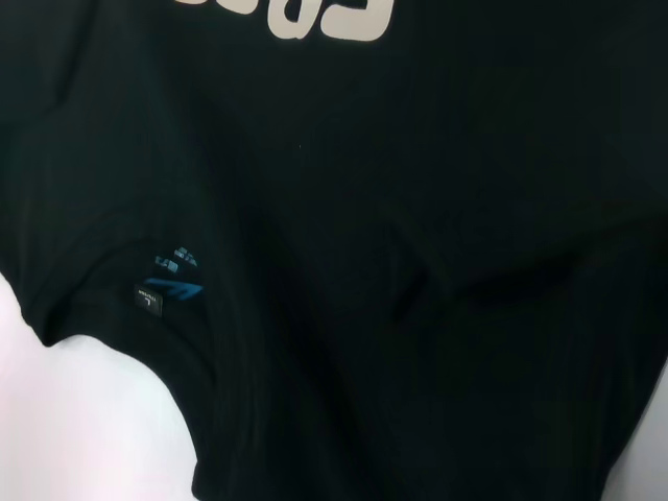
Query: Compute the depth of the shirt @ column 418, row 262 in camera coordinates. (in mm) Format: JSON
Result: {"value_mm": 233}
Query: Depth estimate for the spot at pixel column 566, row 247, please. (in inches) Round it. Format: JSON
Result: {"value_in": 8}
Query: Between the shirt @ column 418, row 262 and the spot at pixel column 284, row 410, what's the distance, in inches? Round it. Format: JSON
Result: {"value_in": 3}
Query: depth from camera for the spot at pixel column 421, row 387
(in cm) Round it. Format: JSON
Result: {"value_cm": 23}
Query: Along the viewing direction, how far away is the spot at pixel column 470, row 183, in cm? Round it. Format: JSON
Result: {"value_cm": 23}
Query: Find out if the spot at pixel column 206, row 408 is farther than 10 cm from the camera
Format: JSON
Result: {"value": true}
